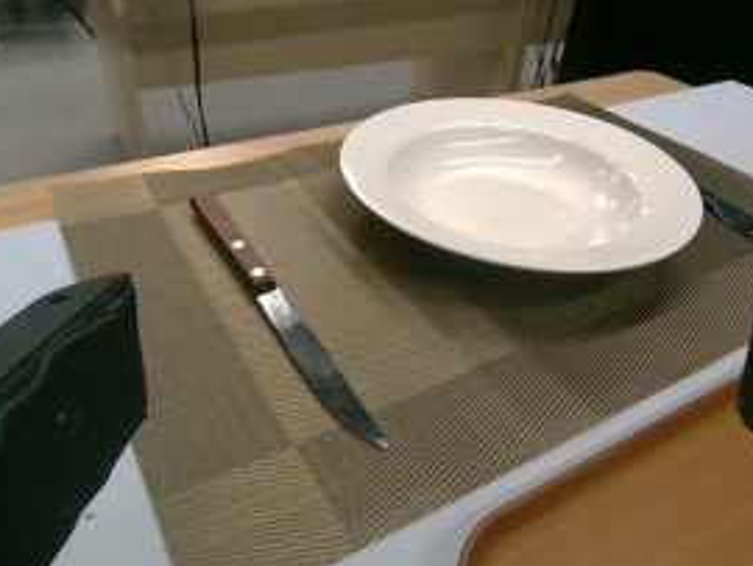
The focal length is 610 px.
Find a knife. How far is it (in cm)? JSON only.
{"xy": [338, 397], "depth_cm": 26.1}
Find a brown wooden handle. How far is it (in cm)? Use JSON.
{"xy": [213, 218], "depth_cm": 35.2}
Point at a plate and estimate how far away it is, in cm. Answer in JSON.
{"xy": [531, 188], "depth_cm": 40.6}
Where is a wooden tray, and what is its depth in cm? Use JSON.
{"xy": [679, 528], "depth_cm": 21.7}
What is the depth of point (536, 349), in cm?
29.3
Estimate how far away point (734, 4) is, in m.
1.203
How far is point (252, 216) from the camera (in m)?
0.374
